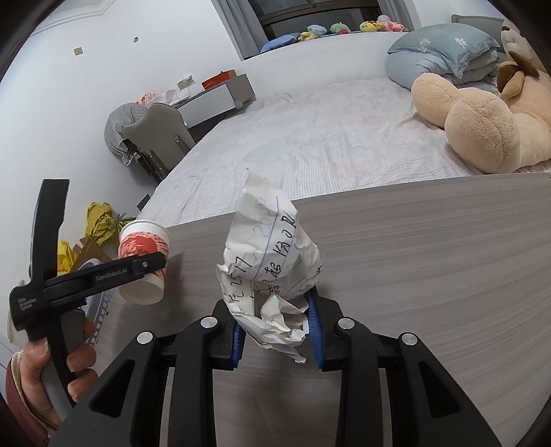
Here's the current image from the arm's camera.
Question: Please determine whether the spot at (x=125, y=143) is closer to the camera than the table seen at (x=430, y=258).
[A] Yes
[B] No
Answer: [B]

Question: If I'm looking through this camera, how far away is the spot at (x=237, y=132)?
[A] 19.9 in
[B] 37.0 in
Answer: [B]

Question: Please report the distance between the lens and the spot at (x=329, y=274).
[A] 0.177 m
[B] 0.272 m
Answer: [A]

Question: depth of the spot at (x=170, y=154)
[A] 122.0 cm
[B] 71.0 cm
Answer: [A]

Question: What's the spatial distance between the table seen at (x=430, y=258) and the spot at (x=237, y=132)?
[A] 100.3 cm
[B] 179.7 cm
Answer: [A]

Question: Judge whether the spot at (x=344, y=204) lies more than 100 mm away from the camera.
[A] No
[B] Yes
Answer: [B]

